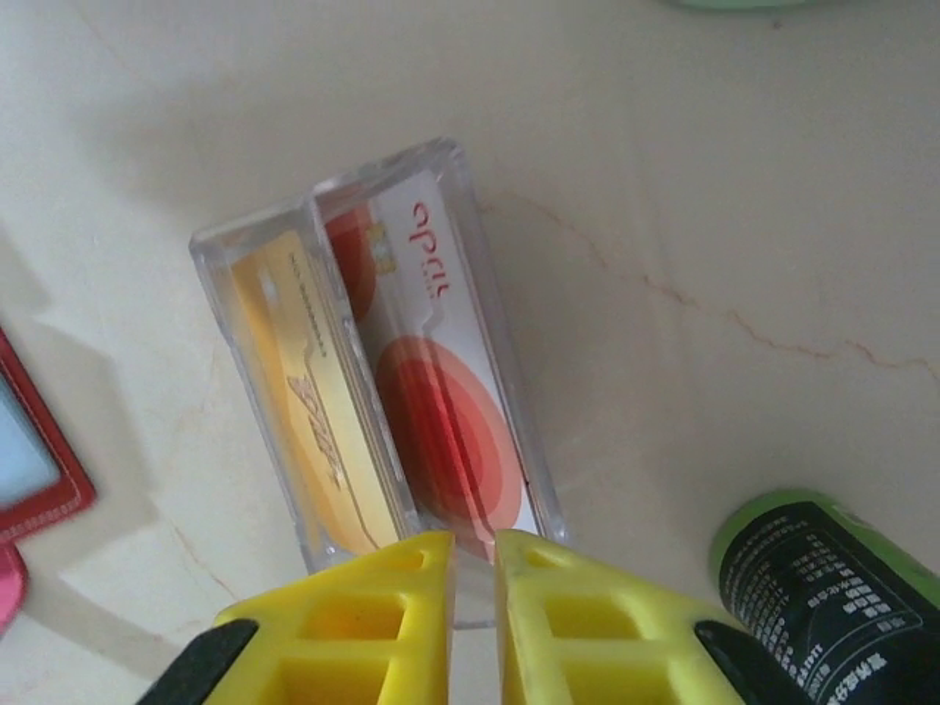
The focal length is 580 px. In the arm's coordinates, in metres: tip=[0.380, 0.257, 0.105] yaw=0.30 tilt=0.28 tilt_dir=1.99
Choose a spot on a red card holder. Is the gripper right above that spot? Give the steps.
Red card holder: pixel (69, 495)
Where the gripper would land: (480, 473)
Offset right in the image ≈ -0.138 m
Offset up in the image ≈ -0.034 m
Image right, in the arm's axes = (cos(yaw), sin(yaw)) = (cos(0.30), sin(0.30)) = (0.955, 0.296)
Image up, in the arm's axes = (-sin(yaw), cos(yaw)) = (-0.296, 0.955)
Move = offset right * image right + offset up * image up = -0.138 * (0.955, 0.296) + (-0.034) * (-0.296, 0.955) = (-0.122, -0.073) m
Goal = tip + move = (0.380, 0.257) + (-0.122, -0.073) = (0.258, 0.184) m
Distance to move = sqrt((-0.122)^2 + (-0.073)^2) = 0.142 m
Lined up (within 0.02 m)? 0.142 >= 0.02, so no
